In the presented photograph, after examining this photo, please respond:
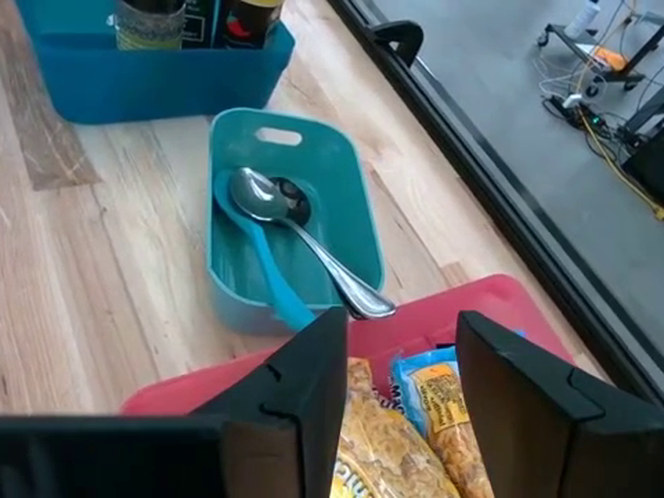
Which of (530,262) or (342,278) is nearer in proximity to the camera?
(342,278)

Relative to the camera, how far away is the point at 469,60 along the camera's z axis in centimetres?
271.8

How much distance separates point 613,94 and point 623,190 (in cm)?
88.2

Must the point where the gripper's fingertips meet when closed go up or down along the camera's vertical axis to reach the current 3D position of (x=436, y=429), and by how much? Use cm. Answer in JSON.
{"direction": "down", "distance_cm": 8.0}

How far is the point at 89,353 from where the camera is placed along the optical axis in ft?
0.84

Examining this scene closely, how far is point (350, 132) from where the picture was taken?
44.4 cm

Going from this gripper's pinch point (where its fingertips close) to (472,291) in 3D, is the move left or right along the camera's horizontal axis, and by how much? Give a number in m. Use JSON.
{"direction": "right", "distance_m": 0.074}

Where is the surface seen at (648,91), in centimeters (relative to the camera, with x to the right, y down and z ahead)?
(211.6, -105.2, 285.1)

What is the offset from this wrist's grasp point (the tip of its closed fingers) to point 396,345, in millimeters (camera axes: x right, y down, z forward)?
(22, 41, 170)

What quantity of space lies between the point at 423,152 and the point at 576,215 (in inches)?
78.43

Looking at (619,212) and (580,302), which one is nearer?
(580,302)

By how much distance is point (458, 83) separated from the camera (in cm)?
250.5

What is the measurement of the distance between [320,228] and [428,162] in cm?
16.8

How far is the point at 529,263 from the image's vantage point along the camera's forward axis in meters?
0.41

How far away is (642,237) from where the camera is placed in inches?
86.06

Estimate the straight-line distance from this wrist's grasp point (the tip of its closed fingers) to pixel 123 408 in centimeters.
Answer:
14.0

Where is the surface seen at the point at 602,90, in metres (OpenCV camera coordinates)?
(1.781, -1.044, 2.829)

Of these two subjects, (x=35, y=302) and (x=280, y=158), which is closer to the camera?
(x=35, y=302)

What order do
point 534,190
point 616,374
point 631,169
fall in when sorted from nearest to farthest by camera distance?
point 616,374 → point 534,190 → point 631,169

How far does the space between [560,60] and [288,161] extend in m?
3.37

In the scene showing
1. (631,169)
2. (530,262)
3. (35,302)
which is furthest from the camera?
(631,169)

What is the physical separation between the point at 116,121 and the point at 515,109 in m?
2.60

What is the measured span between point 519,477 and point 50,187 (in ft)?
1.08

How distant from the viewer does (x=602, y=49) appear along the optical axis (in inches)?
113.64

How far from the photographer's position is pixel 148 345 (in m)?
0.27

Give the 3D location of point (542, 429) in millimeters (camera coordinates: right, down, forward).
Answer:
(31, 26, 63)

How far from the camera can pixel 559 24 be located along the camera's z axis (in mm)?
3347
